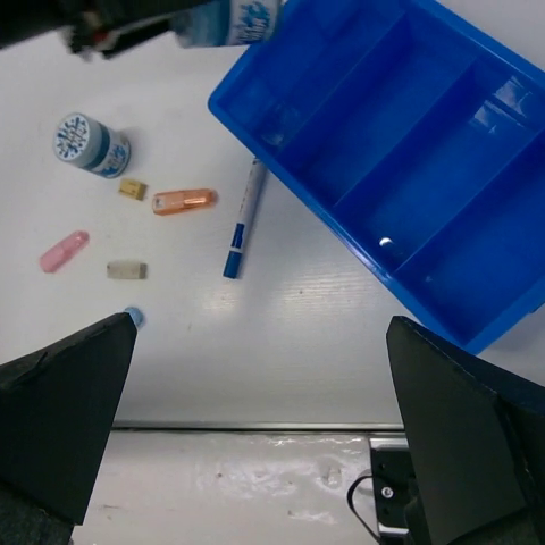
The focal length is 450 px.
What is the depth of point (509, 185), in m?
0.397
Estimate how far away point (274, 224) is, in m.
0.500
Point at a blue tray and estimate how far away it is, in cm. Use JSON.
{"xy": [466, 175], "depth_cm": 42.2}
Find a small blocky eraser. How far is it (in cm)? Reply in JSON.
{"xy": [118, 269], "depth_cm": 57.0}
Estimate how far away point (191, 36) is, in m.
0.321
